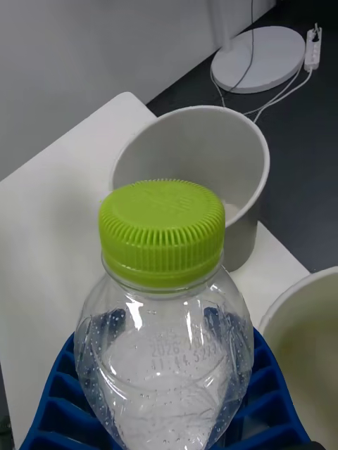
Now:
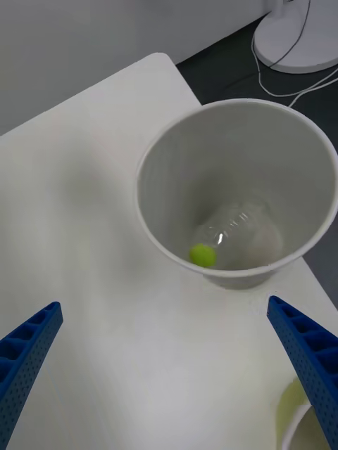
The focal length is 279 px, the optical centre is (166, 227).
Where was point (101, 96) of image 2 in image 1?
[80, 137]
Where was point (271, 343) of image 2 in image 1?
[260, 314]
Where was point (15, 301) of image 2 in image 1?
[25, 327]
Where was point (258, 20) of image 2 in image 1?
[212, 55]
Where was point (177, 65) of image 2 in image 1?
[148, 104]
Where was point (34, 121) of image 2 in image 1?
[23, 168]
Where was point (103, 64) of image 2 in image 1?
[81, 114]
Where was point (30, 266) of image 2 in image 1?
[35, 294]
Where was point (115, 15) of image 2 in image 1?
[85, 72]
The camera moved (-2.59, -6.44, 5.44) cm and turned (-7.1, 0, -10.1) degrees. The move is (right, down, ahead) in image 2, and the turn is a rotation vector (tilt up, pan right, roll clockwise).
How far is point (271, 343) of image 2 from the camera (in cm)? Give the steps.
Same point in image 1: (260, 314)
Lens distortion: small
With the camera's turn undone = (260, 314) rotated by (7.1, 0, 10.1) degrees = (244, 292)
Shift in y = 292 - 343 = -51 px
Pixels from centre = 292 - 227 = 65 px
Depth = (focal length * move down - pixels from centre * move ahead) / shift = (279 * (-6.44) - 65 * 5.44) / (-51) = (-1796.76 - 353.6) / (-51) = -2150.36 / (-51) = 42.2 cm
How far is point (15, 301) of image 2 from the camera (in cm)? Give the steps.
Same point in image 1: (25, 327)
Lens distortion: small
With the camera's turn undone = (25, 327) rotated by (7.1, 0, 10.1) degrees = (17, 265)
Shift in y = 265 - 301 = -36 px
Pixels from centre = 265 - 227 = 38 px
Depth = (focal length * move down - pixels from centre * move ahead) / shift = (279 * (-6.44) - 38 * 5.44) / (-36) = (-1796.76 - 206.72) / (-36) = -2003.48 / (-36) = 55.7 cm
